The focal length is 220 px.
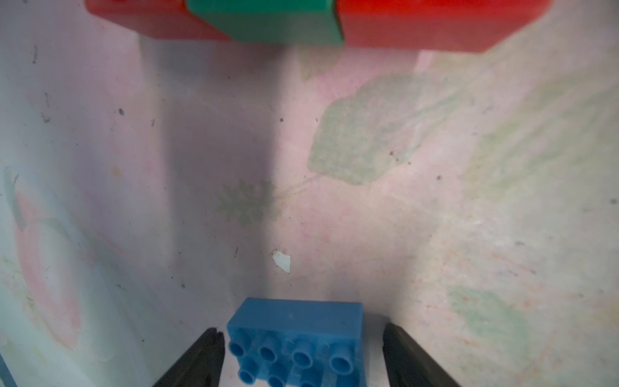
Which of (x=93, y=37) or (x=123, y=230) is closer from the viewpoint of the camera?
(x=93, y=37)

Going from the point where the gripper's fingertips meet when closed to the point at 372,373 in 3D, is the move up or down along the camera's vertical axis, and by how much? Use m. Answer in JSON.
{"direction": "down", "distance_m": 0.024}

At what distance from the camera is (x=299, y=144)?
8.0 centimetres

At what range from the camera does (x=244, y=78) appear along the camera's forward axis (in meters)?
0.079

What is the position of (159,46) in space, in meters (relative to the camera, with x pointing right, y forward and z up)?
(-0.056, 0.085, 0.059)

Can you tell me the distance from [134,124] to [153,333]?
132 millimetres

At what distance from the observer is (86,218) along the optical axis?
13.4 cm

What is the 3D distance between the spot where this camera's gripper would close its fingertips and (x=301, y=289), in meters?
0.016

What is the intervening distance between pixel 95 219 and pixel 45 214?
1.98 inches

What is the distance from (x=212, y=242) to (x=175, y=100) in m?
0.061

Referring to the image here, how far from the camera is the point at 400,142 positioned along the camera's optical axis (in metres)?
0.070

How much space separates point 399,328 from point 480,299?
0.030 m

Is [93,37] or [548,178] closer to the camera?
[548,178]

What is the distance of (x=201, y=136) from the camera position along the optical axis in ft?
0.302

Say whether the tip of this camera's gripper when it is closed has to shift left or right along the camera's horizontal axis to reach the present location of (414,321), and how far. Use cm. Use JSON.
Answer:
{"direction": "right", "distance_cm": 4.6}

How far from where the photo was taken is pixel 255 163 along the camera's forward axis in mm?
88

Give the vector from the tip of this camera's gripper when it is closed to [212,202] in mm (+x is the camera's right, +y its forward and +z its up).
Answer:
(-42, 6, 53)

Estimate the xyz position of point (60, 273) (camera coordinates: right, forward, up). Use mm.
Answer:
(-184, 165, -47)

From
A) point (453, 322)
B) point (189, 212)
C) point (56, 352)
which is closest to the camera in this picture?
point (453, 322)

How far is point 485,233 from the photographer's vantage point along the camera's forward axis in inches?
2.79

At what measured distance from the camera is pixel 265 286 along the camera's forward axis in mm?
107

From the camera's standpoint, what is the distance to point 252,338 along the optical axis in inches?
3.59

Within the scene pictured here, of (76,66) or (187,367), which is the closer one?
(187,367)

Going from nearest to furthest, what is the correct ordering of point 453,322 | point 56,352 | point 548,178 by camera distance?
point 548,178, point 453,322, point 56,352

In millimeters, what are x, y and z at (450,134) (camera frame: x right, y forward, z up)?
(45, 65, 21)

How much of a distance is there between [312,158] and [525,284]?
0.082 metres

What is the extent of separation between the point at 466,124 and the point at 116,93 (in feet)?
0.454
